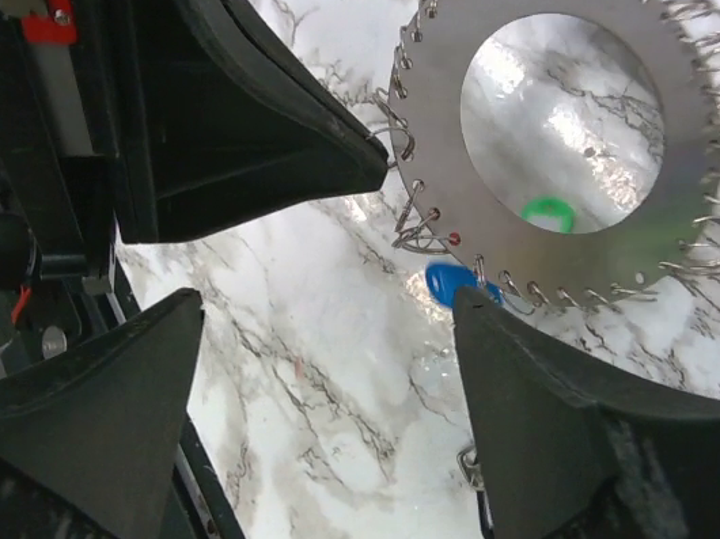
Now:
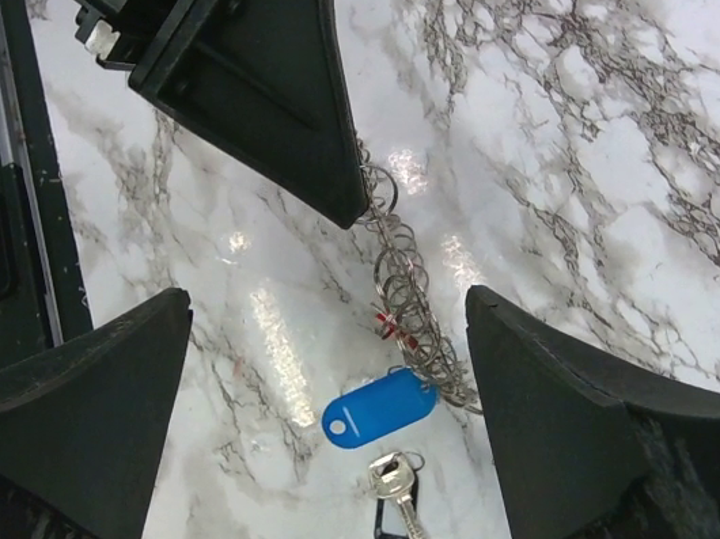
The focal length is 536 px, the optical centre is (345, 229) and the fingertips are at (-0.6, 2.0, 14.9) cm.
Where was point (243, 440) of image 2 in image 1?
[323, 444]
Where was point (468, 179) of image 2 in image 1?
[498, 85]
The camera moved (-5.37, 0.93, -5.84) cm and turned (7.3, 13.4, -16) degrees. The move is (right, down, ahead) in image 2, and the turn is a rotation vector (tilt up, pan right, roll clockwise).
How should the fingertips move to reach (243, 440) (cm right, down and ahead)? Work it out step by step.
In image 1: (323, 444)
Lens distortion: small
Corrected for the turn = (323, 444) rotated by (-7.3, -13.4, 16) degrees = (113, 507)
Parallax in x = 113 − 243 = -130 px
Pixels from centre = 113 − 345 = -232 px
Depth = (focal length × move right − pixels from centre × move ahead) / parallax = (536 × (-5.37) − (-232) × (-5.84)) / (-130) = (-2878.32 − 1354.88) / (-130) = -4233.2 / (-130) = 32.6 cm
Right of the camera = (x − centre x) × depth / focal length = (243 − 345) × 32.6 / 536 = -6.2 cm
Down from the camera = (y − centre y) × depth / focal length = (440 − 229) × 32.6 / 536 = 12.8 cm
From the fingertips = (right, down, depth) − fingertips = (-6.2, 12.8, 32.6) − (-0.6, 2.0, 14.9) = (-5.6, 10.8, 17.7) cm
Between the fingers? no
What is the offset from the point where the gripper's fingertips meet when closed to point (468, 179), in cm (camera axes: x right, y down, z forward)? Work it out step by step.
In image 1: (498, 85)
Lens distortion: small
Corrected for the turn = (498, 85) rotated by (-7.3, -13.4, 16) degrees = (390, 188)
Parallax in x = 390 − 468 = -78 px
Pixels from centre = 390 − 345 = 45 px
Depth = (focal length × move right − pixels from centre × move ahead) / parallax = (536 × (-5.37) − 45 × (-5.84)) / (-78) = (-2878.32 − (-262.8)) / (-78) = -2615.52 / (-78) = 33.5 cm
Right of the camera = (x − centre x) × depth / focal length = (468 − 345) × 33.5 / 536 = 7.7 cm
Down from the camera = (y − centre y) × depth / focal length = (179 − 229) × 33.5 / 536 = -3.1 cm
From the fingertips = (right, down, depth) − fingertips = (7.7, -3.1, 33.5) − (-0.6, 2.0, 14.9) = (8.3, -5.1, 18.6) cm
Between the fingers? no
